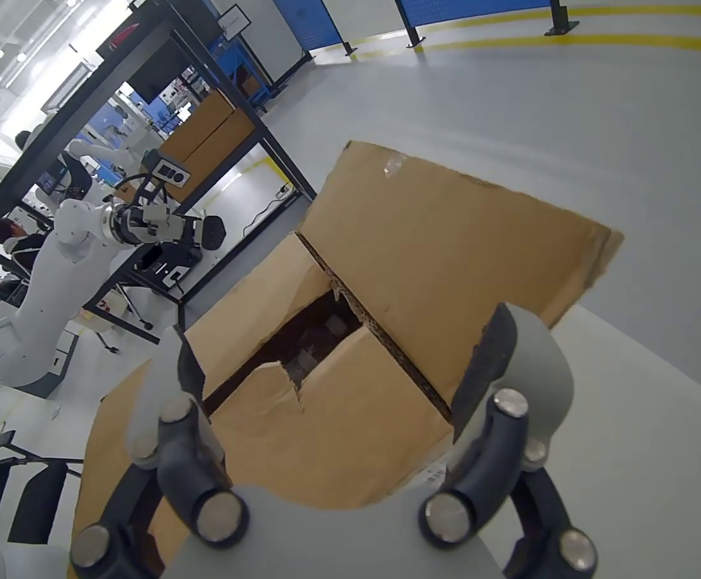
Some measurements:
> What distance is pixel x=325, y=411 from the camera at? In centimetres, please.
Roughly 19.3 cm from the viewpoint.
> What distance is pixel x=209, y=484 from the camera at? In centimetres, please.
Roughly 6.1 cm from the viewpoint.
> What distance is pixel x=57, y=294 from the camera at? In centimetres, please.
Roughly 52.0 cm from the viewpoint.
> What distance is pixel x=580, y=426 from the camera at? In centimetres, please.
Roughly 25.3 cm from the viewpoint.
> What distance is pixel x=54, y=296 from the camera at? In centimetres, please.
Roughly 51.9 cm from the viewpoint.
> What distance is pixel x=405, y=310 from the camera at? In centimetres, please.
Roughly 20.3 cm from the viewpoint.
